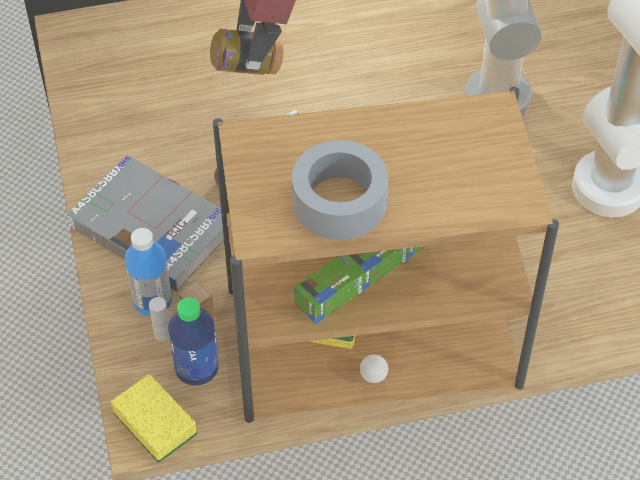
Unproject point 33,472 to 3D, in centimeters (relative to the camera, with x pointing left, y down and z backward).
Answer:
(55.1, 44.7, -279.0)

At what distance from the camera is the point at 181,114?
92.62 inches

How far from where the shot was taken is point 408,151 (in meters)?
1.812

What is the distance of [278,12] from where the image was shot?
2.081 m

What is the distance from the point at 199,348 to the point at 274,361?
0.130 metres

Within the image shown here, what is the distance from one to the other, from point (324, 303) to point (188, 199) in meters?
0.436

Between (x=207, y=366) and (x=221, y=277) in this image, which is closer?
(x=207, y=366)

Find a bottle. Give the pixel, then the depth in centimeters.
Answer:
(147, 271), 203.3 centimeters

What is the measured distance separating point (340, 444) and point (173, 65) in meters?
0.849

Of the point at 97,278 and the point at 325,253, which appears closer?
the point at 325,253

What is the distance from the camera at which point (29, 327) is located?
2987mm

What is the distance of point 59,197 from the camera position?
3.187 metres

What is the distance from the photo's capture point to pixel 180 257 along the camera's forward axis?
2.147 m

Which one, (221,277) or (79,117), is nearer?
(221,277)

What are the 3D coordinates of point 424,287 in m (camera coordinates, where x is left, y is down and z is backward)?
(-0.138, 0.063, -1.911)

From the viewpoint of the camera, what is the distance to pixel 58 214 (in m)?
3.159

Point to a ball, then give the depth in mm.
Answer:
(374, 368), 2006 mm

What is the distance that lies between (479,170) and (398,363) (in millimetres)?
379

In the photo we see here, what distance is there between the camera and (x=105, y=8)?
2.496m
